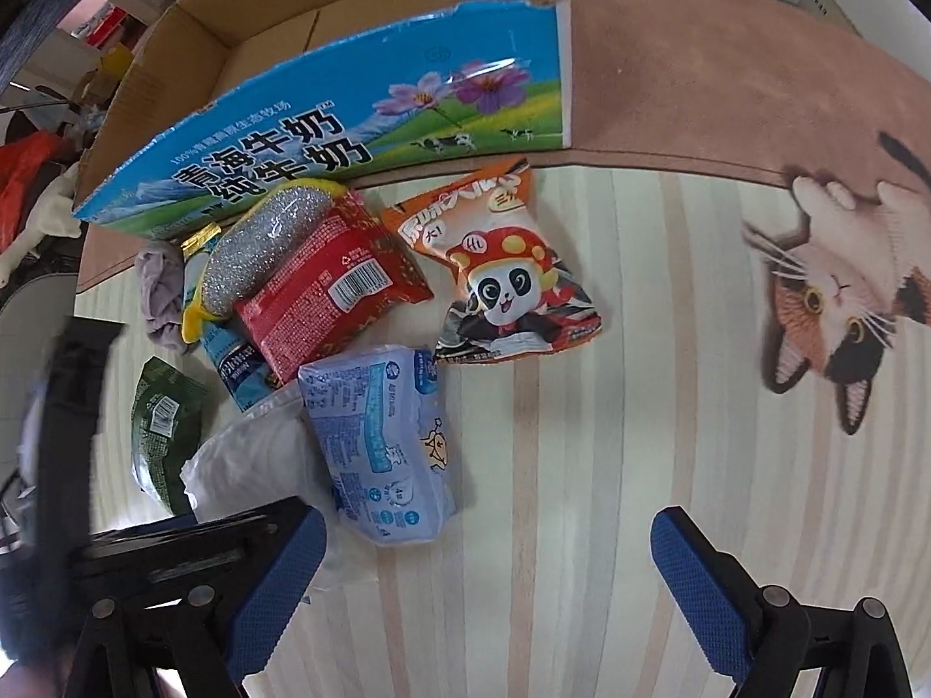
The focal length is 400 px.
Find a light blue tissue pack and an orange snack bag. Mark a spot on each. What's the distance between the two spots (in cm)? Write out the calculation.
Light blue tissue pack: at (373, 434), depth ≈ 19.6 cm
Orange snack bag: at (510, 273), depth ≈ 20.0 cm
Offset in the image plane ≈ 10.8 cm
Depth offset = 20.0 - 19.6 = 0.4 cm
Distance = √(offset in the image plane² + depth offset²) = √(10.8² + 0.4²) = 10.8 cm
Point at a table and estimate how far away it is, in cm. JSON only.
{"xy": [620, 408], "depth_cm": 21.0}
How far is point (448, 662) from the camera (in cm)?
22.8
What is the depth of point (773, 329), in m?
0.193
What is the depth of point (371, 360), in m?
0.198
